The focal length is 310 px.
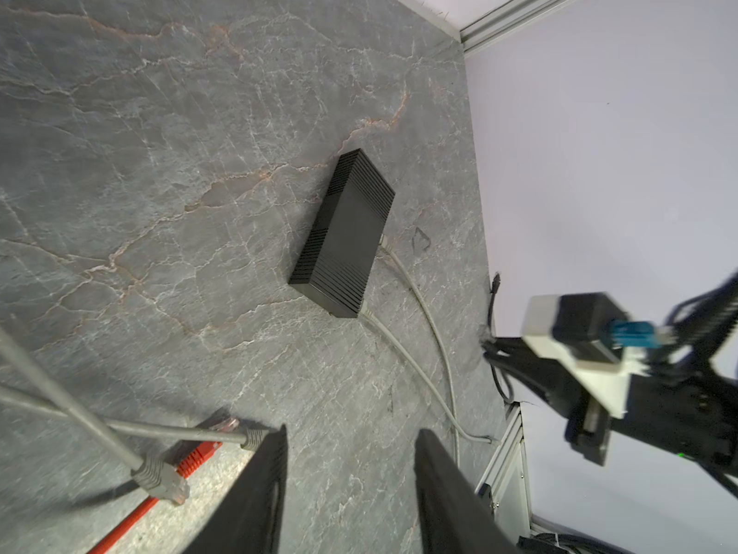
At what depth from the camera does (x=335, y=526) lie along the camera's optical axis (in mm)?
299

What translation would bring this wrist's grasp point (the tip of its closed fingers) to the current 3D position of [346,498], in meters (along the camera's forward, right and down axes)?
(0.217, -0.016, 0.156)

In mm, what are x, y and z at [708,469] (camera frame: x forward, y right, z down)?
(221, 218, 117)

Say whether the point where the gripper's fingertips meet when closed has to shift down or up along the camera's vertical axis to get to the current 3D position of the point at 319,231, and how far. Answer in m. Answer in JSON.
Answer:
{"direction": "up", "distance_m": 0.088}

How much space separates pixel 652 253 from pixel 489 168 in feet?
0.959

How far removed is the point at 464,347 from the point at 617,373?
332mm

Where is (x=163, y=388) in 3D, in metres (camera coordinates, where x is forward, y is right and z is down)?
(0.190, -0.131, 0.067)

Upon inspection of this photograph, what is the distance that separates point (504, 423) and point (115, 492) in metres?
0.668

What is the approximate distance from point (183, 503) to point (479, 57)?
0.749m

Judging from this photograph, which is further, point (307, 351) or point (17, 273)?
point (307, 351)

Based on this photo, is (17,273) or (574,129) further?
(574,129)

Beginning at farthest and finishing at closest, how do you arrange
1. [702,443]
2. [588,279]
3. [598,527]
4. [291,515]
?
[598,527], [588,279], [291,515], [702,443]

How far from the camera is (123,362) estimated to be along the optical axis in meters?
0.174

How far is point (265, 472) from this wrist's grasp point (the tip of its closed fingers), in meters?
0.026

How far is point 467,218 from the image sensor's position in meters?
0.552

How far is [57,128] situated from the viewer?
0.503ft

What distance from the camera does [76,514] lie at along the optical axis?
0.157 metres

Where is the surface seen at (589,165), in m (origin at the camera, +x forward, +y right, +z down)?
(0.556, 0.370, -0.178)

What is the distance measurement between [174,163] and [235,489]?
0.199m

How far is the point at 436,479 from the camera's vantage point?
73 millimetres

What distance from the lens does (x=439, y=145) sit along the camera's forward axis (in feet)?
1.581

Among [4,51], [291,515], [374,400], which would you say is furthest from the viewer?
[374,400]

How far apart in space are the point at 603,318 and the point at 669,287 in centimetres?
48.3

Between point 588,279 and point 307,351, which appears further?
point 588,279

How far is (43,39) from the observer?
150 millimetres

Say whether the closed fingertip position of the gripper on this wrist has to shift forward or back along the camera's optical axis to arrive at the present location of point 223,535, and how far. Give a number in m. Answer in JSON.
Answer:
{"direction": "back", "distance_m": 0.036}

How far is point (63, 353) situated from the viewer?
6.06 inches
